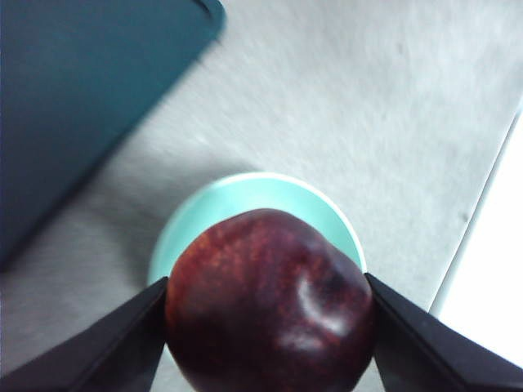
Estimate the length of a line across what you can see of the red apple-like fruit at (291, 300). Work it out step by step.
Real size ≈ 5.6 cm
Opposite edges: (167, 300), (373, 300)
Apparent size = 373 - 167 = 206 px
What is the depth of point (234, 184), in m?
0.217
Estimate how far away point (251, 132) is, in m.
0.285
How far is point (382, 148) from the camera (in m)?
0.309
